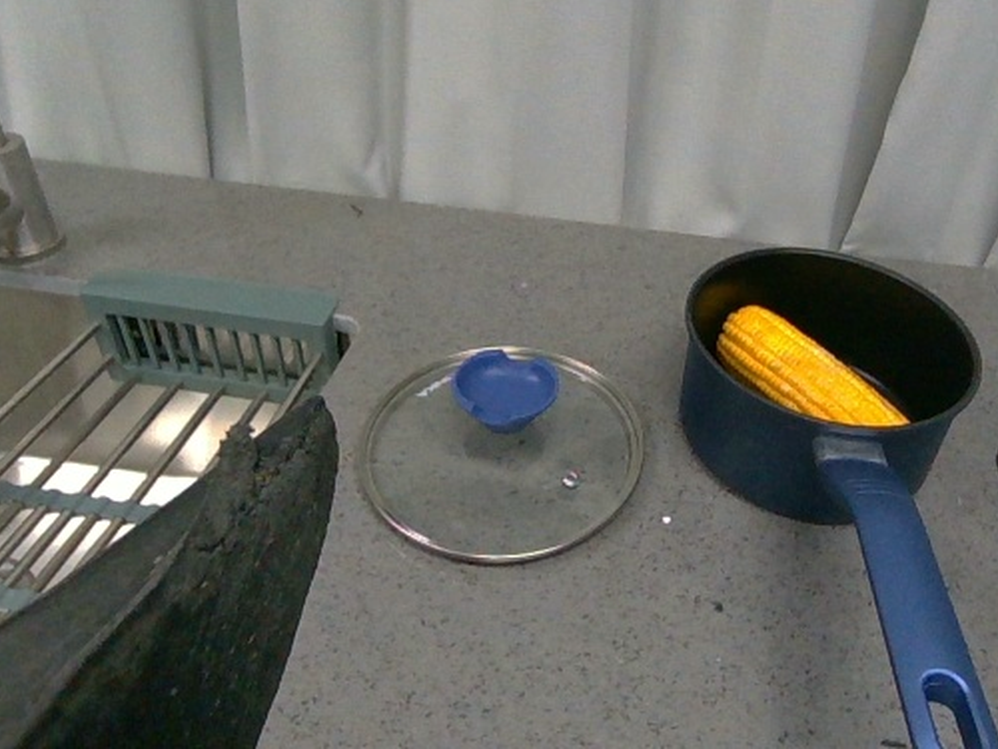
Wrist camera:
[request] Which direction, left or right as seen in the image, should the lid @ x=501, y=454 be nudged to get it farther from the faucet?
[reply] Right.
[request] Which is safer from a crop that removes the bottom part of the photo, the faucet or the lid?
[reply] The faucet.
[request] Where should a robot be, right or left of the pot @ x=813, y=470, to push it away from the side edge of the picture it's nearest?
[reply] Right.
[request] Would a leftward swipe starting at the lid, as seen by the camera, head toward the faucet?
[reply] Yes.
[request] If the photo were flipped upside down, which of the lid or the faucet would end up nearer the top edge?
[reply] The lid.
